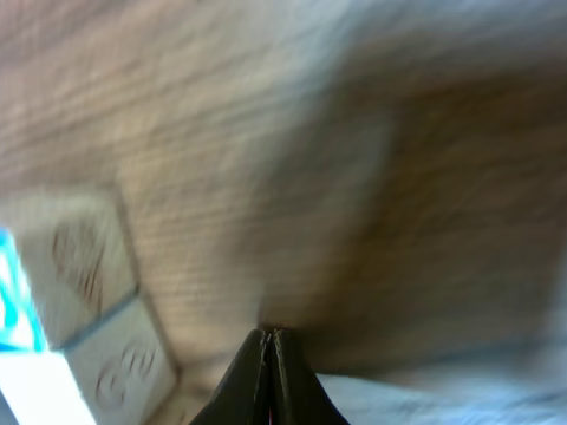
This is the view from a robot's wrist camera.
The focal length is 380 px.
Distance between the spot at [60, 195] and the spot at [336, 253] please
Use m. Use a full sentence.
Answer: In the real scene, the spot at [60, 195] and the spot at [336, 253] are separated by 0.079 metres, point to point.
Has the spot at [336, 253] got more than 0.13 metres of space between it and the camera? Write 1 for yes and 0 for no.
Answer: 0
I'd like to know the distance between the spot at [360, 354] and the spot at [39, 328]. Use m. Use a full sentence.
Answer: The real-world distance between the spot at [360, 354] and the spot at [39, 328] is approximately 0.071 metres.
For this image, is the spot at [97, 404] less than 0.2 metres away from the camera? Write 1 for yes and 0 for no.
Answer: 1
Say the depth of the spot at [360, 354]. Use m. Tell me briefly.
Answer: The spot at [360, 354] sits 0.089 metres from the camera.
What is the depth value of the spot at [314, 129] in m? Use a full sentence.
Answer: The photo places the spot at [314, 129] at a depth of 0.075 metres.
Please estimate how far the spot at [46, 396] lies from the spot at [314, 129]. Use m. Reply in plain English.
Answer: Straight-line distance, the spot at [46, 396] to the spot at [314, 129]: 0.087 metres.
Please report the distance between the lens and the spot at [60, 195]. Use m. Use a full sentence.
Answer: Seen from the camera, the spot at [60, 195] lies at a depth of 0.106 metres.
